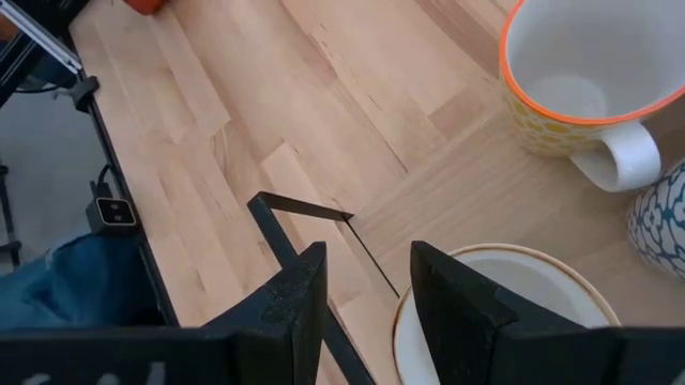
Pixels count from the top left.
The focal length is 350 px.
Operator: If this photo were mirrored horizontally, which would appear on the left, the cream mug near x=517, y=266 or the blue-and-white patterned mug near x=657, y=209?
[A] the cream mug [B] the blue-and-white patterned mug
Robot: B
Operator: Which border of the image, right or left, is nearer to the cream mug near x=517, y=266?
[A] left [B] right
Robot: B
Operator: To protect a centred gripper from the blue-and-white patterned mug near x=657, y=209, on which side should a bumper pad go, left or right?
[A] right [B] left
Robot: A
Operator: If the gripper pushed the yellow patterned mug near x=593, y=52 sideways away from itself, which way would the yellow patterned mug near x=593, y=52 slide, right or left, from the camera's view?
[A] right [B] left
Robot: A
Operator: To grab the yellow patterned mug near x=593, y=52, should the gripper head right or left in the camera's view?
[A] left [B] right
Robot: B
Operator: Suppose a haze effect is added that grows stronger toward the top of the picture; which of the yellow patterned mug near x=593, y=52 or the blue-and-white patterned mug near x=657, y=209 looks hazier?
[A] the yellow patterned mug [B] the blue-and-white patterned mug
Robot: A
